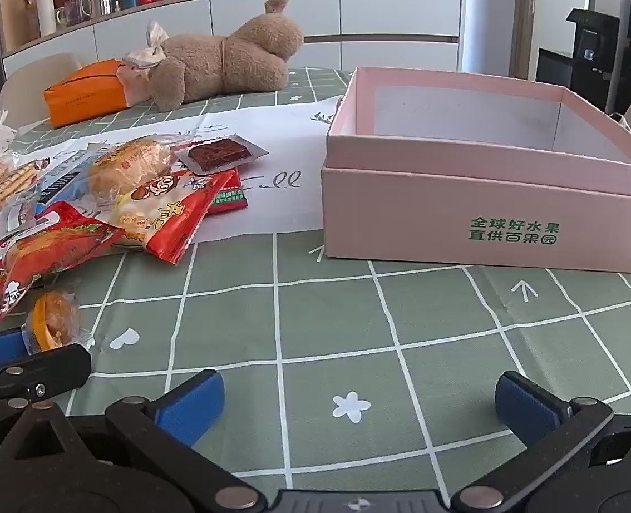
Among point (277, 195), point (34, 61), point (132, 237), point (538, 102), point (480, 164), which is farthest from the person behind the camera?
point (34, 61)

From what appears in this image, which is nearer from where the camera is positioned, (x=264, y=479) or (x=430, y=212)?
(x=264, y=479)

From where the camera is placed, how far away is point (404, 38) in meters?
1.22

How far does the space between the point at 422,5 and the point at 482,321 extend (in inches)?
52.47

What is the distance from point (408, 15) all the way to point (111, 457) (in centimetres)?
142.4

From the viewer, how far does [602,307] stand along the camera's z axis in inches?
6.78

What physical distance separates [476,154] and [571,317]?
0.09 m

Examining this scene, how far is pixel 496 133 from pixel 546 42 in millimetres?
2855

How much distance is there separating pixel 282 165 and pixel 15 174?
279 mm

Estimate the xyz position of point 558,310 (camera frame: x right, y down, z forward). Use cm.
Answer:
(11.6, 2.5, 17.4)

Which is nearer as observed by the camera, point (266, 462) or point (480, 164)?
point (266, 462)

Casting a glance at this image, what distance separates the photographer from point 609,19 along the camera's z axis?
1.42m

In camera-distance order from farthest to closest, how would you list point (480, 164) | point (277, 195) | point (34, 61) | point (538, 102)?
point (34, 61) → point (538, 102) → point (277, 195) → point (480, 164)

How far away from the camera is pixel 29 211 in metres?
0.25

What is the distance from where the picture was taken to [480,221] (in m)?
0.19

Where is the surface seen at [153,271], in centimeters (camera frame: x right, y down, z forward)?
(-9.1, 0.8, 22.1)

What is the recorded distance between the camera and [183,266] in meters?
0.22

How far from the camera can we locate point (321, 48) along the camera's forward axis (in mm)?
1229

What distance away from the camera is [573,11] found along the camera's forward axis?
63.20 inches

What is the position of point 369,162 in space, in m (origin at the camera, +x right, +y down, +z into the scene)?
(0.024, -0.043, 0.185)

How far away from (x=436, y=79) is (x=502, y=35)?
2910 millimetres

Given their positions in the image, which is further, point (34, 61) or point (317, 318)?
point (34, 61)

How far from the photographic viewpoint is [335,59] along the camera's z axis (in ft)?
4.12
